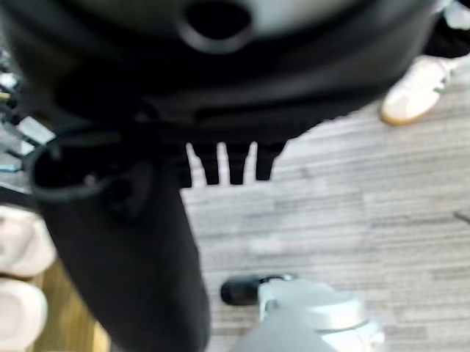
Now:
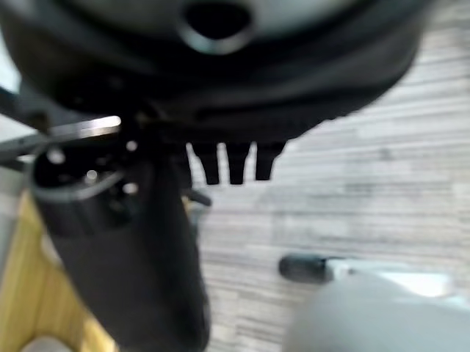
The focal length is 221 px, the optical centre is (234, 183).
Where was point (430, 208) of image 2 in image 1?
[347, 218]
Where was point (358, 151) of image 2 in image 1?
[283, 170]
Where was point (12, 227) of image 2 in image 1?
out of view
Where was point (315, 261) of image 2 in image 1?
[254, 282]
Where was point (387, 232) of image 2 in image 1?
[314, 244]
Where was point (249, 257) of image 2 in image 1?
hidden
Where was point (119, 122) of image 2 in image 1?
moved
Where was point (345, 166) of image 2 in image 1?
[274, 184]
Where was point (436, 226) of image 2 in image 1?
[353, 234]
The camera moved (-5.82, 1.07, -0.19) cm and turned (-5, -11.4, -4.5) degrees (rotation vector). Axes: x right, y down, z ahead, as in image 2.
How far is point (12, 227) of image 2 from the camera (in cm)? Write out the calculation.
Same point in image 1: out of view, so can't triangulate
Depth by eye ≈ 42.7 cm
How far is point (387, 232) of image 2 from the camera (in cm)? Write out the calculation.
Same point in image 1: (314, 244)
Lens distortion: small
Without the rotation = (314, 244) rotated by (5, 11.4, 4.5) degrees = (361, 237)
Disparity in x = 361 - 387 = -26 px
Pixels from centre = 361 - 234 = 127 px
Depth = (focal length · move right - pixels from centre · move ahead) / disparity = (221 · (-5.82) - 127 · (-0.19)) / (-26) = (-1286.22 - (-24.13)) / (-26) = -1262.09 / (-26) = 48.5 cm
